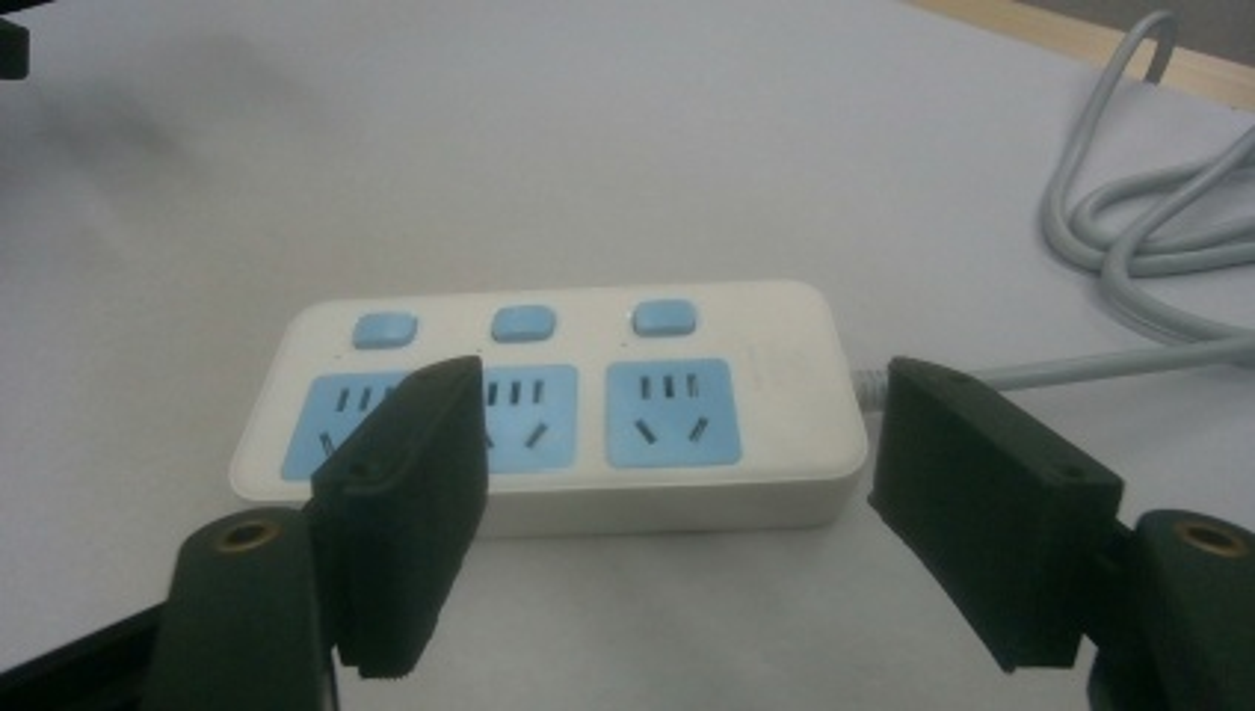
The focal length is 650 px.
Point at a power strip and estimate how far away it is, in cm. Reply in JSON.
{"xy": [673, 419], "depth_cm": 17.0}
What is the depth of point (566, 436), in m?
0.168
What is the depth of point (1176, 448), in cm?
19.3
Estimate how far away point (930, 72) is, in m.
0.332
